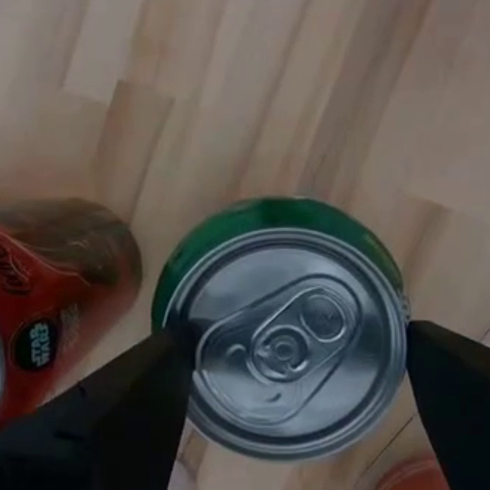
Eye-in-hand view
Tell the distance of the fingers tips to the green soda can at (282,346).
3 mm
